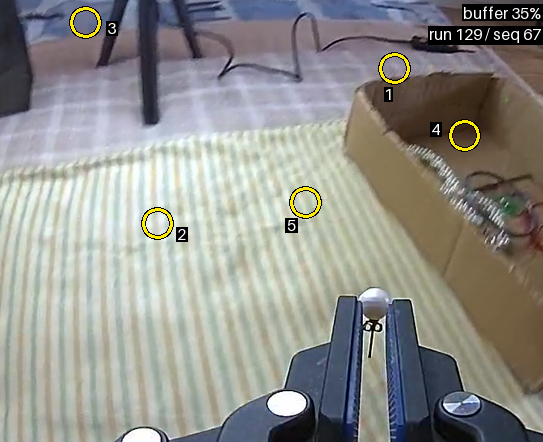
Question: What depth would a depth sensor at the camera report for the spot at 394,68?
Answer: approximately 0.53 m

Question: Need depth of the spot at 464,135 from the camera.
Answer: approximately 0.42 m

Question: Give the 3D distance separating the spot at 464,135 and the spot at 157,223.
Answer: approximately 0.29 m

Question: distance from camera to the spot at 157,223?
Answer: approximately 0.32 m

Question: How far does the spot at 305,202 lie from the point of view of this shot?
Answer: approximately 0.35 m

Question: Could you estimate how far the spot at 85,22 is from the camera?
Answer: approximately 0.59 m

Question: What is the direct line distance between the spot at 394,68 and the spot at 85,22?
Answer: approximately 0.44 m

